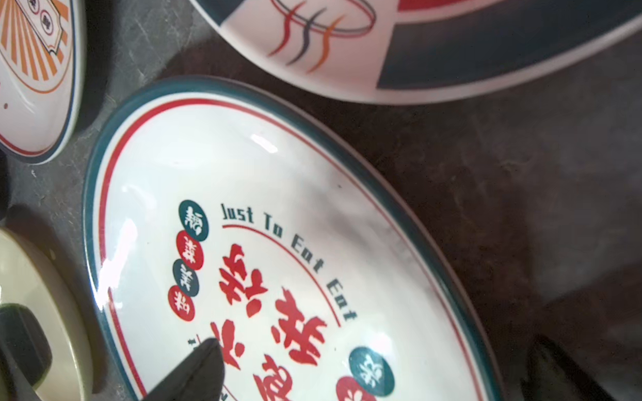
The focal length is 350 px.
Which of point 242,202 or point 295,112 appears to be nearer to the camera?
point 295,112

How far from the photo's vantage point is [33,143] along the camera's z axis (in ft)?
0.71

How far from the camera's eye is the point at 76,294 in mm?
287

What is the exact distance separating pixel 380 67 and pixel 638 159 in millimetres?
62

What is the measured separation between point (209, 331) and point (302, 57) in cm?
13.2

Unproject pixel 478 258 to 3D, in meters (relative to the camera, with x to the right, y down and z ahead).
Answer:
(0.046, 0.016, 0.098)

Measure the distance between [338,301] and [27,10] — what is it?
8.44 inches

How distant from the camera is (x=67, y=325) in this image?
263 millimetres

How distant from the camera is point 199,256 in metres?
0.16

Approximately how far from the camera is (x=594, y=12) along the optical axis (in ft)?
0.18

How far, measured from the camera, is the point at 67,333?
0.857 ft

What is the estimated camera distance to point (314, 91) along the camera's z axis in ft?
0.30

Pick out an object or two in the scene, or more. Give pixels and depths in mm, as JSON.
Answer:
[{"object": "red-print plate", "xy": [289, 270], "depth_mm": 131}]

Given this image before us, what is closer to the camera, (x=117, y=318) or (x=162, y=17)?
(x=162, y=17)

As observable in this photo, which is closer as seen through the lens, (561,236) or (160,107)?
(561,236)

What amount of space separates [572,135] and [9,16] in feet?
0.91

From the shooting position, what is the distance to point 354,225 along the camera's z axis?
9.8cm

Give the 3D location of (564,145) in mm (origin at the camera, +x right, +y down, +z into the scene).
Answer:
(59, -12, 76)
